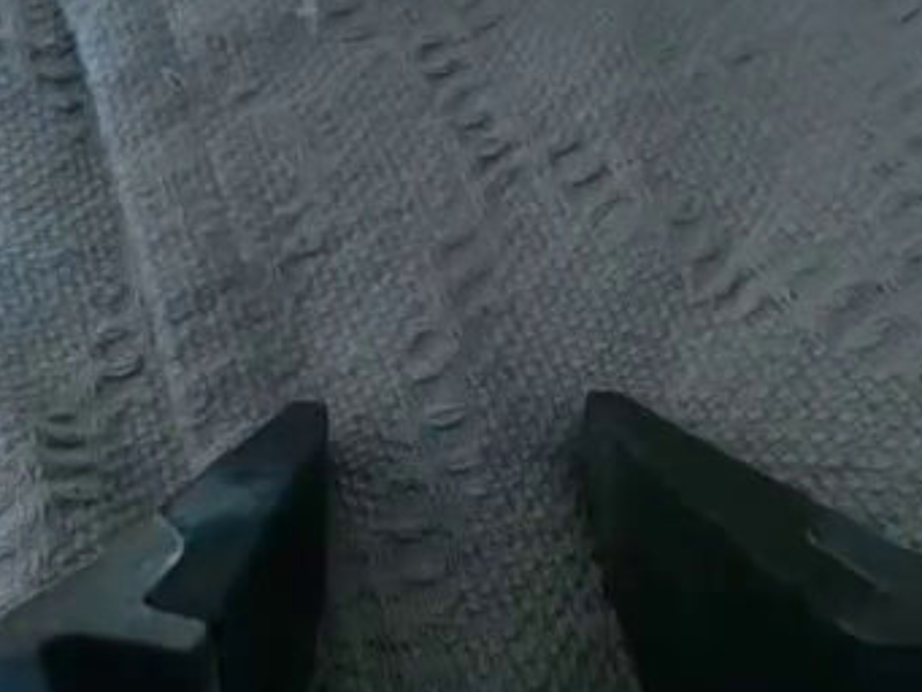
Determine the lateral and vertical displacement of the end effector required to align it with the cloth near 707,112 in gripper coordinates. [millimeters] right by 37, up by 37
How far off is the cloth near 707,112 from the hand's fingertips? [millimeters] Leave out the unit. 61
